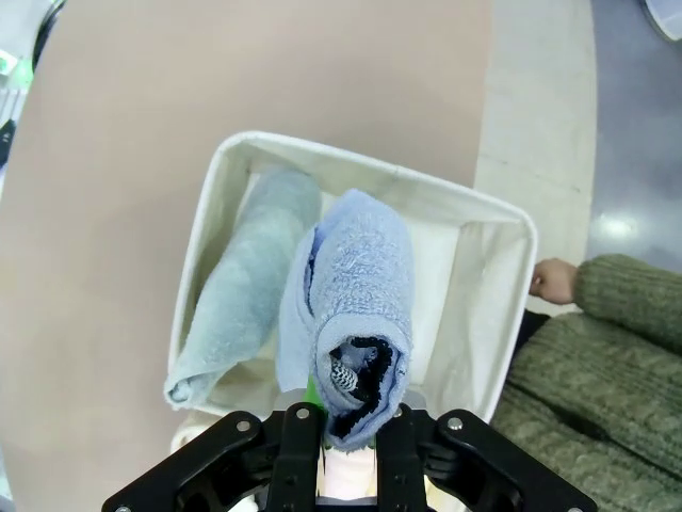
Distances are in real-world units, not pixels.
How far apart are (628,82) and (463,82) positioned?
195.3cm

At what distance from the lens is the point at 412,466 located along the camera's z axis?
0.267 feet

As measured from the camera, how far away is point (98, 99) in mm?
367

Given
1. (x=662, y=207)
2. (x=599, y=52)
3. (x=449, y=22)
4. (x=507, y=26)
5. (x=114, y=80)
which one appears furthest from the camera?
(x=662, y=207)

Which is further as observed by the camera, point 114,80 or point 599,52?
point 599,52

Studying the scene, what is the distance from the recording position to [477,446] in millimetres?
88

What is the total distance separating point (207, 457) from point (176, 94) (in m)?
0.414

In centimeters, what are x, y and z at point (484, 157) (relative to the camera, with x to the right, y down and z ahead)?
(54.8, -41.4, 138.0)

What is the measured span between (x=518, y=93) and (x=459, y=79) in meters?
1.225

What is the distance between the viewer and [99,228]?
0.379m

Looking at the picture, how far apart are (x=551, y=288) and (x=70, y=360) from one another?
670 mm

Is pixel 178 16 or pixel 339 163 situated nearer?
pixel 339 163

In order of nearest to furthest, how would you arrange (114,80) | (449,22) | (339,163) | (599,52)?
(339,163)
(114,80)
(449,22)
(599,52)

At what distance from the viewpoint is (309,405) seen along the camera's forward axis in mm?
105

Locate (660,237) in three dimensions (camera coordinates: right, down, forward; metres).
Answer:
(1.761, -0.153, 1.610)

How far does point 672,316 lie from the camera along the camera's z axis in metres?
0.322

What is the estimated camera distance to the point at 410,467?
0.265 feet

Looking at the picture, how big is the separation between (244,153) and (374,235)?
0.205 metres

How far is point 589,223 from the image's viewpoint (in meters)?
1.497

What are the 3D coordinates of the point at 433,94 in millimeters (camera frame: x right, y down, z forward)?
(112, -208, 431)

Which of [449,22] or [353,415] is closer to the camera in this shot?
[353,415]

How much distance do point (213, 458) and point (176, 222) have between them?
1.166 feet

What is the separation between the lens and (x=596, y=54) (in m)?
1.477
